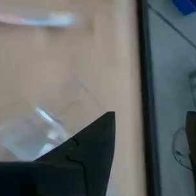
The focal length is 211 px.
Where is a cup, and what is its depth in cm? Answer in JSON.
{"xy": [45, 128], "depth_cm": 23.4}
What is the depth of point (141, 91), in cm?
38.8
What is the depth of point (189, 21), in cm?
318.3
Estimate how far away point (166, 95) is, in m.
2.119
